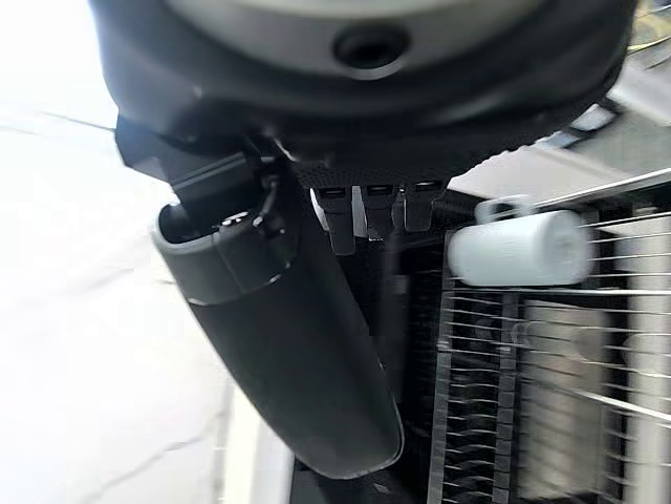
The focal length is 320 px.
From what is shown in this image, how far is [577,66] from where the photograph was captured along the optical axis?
44 millimetres

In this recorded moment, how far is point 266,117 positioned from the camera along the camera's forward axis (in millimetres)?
47

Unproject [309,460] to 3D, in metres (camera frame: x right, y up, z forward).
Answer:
(-0.007, -0.055, 0.088)

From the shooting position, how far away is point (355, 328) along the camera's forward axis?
0.075m

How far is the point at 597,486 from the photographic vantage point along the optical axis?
36.1 centimetres

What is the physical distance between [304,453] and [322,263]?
55 mm

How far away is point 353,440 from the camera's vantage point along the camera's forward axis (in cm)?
8.4

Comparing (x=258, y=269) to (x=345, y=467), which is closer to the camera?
(x=258, y=269)

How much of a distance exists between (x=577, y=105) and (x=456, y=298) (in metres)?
0.318

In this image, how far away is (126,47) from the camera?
0.041m

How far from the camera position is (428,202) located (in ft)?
0.421

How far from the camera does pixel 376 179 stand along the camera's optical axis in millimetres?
75

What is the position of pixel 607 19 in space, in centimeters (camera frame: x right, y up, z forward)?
(3.5, 3.2, 4.0)

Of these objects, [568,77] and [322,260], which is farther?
[322,260]

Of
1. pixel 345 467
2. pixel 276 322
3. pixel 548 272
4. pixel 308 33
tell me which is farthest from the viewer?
pixel 548 272

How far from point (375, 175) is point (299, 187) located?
0.066 feet

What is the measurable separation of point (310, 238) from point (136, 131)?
0.034 meters

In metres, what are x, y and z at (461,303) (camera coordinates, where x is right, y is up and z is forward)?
(0.139, -0.045, 0.348)

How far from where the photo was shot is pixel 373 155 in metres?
0.060

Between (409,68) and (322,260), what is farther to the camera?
(322,260)

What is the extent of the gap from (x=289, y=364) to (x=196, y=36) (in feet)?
0.193

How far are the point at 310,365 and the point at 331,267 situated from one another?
22 millimetres

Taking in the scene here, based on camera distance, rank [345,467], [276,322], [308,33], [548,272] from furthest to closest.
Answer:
1. [548,272]
2. [345,467]
3. [276,322]
4. [308,33]
